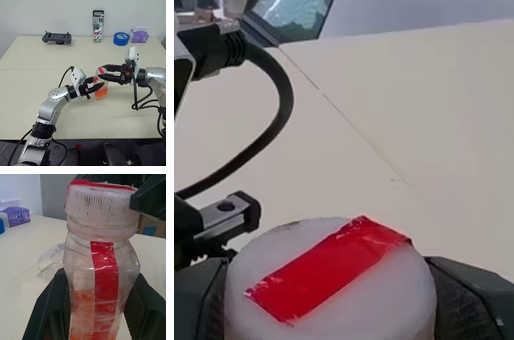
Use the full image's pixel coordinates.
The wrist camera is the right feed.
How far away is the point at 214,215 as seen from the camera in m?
0.178

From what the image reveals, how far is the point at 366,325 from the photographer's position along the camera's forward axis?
0.284 ft

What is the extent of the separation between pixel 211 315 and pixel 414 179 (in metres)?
0.419

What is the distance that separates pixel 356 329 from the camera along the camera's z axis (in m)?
0.086

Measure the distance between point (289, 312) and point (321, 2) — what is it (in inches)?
38.48

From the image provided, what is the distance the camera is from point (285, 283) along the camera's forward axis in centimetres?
9.3

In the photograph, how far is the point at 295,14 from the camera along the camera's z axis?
1051 millimetres

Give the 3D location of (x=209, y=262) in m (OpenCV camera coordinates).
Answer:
(-0.024, 0.016, 0.095)

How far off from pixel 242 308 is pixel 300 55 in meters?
0.667

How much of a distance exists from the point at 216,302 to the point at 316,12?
97.8 centimetres

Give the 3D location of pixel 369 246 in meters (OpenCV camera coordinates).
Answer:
(0.005, 0.014, 0.102)

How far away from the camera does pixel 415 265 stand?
99 mm

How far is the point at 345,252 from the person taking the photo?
0.330ft

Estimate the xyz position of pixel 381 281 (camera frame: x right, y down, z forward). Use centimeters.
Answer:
(0.6, 1.9, 9.5)

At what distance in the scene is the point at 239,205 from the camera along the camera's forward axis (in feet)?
0.608

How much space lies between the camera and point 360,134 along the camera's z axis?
55.3cm
